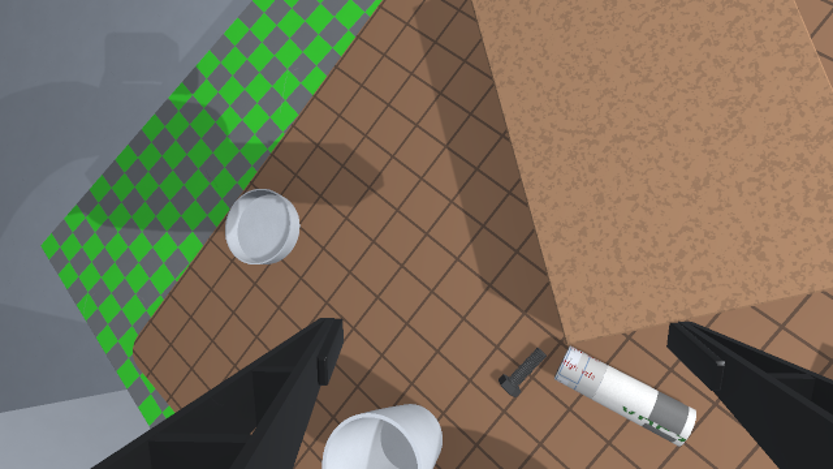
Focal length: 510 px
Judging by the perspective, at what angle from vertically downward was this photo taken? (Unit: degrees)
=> 19
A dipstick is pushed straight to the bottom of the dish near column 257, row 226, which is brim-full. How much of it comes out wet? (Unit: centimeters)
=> 1.2
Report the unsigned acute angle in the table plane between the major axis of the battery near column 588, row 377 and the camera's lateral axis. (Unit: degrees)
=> 27
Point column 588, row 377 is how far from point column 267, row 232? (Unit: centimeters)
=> 23.7
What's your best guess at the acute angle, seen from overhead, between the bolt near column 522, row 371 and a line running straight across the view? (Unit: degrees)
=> 46
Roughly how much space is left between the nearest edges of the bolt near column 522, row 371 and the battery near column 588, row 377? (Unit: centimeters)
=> 0.8
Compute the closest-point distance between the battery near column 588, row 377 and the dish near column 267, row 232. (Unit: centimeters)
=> 19.4
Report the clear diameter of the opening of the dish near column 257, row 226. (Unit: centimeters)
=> 5.2
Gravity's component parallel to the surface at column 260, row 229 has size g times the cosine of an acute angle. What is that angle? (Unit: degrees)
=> 90
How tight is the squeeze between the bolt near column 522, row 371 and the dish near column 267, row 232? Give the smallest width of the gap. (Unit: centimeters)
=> 16.7
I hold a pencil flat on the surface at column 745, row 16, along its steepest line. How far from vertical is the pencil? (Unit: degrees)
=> 90
